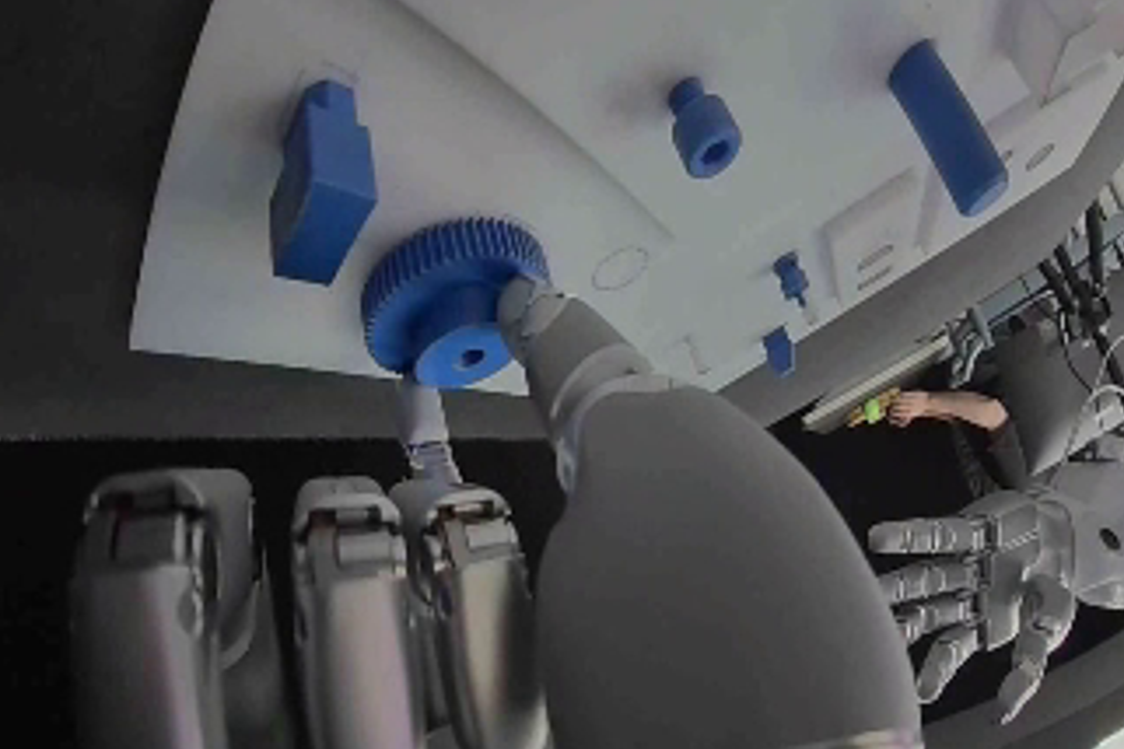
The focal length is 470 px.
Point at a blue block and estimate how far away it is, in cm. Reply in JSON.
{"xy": [320, 176], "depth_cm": 6.3}
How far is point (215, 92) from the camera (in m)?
0.063
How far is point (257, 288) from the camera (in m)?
0.107
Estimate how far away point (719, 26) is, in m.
0.074
